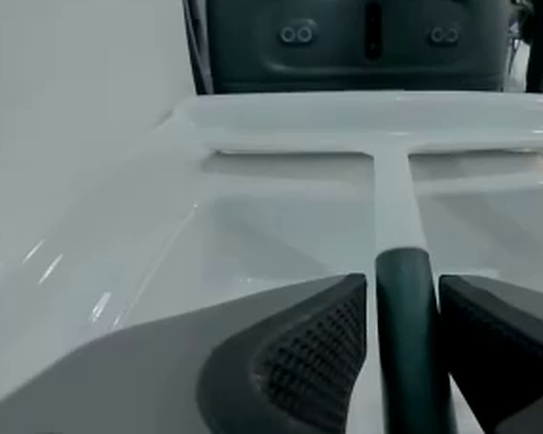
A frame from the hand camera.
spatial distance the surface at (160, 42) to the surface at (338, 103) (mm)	170
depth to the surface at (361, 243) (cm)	17.9
